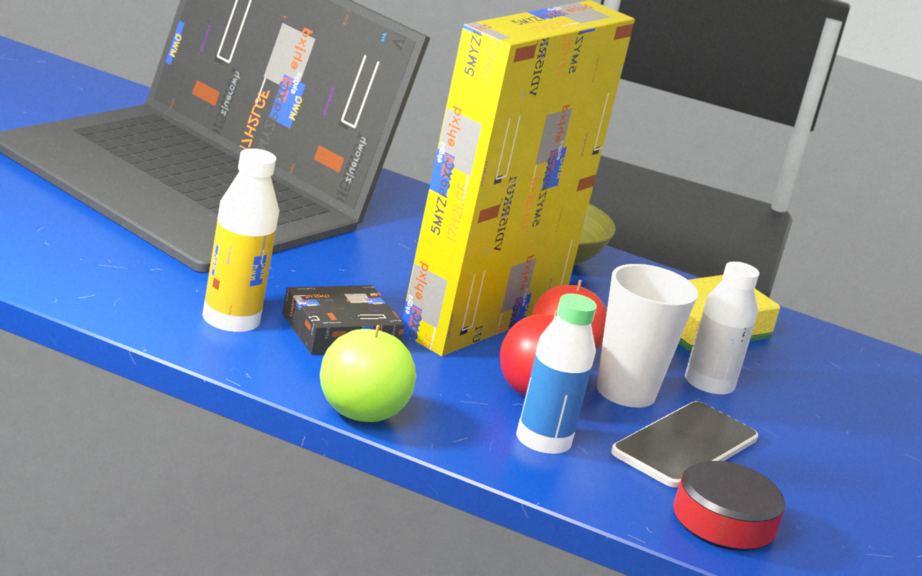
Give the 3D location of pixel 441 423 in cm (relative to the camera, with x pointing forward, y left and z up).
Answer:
(160.0, 1.6, -11.3)

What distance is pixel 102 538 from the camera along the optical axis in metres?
2.92

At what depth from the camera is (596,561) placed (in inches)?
59.32

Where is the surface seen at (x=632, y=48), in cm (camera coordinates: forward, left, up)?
(340.5, -30.3, 42.5)

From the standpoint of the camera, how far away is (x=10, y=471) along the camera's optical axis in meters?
3.04

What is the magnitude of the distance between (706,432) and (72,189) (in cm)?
65.3

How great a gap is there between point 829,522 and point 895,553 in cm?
5.9

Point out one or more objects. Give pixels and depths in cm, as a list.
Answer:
- box (337, 314): 167.8 cm
- phone (683, 442): 163.6 cm

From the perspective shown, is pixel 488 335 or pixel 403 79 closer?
pixel 488 335

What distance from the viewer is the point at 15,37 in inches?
187.41

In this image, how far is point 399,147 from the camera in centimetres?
460.6

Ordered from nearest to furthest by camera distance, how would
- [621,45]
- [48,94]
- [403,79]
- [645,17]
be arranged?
[621,45] < [403,79] < [48,94] < [645,17]

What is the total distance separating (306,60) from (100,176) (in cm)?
24.0

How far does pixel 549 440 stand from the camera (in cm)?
158.5

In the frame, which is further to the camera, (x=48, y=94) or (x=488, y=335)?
(x=48, y=94)

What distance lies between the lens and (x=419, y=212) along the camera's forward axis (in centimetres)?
198.7

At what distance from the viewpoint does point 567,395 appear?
156.7 cm

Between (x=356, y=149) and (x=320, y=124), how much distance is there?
0.05 m
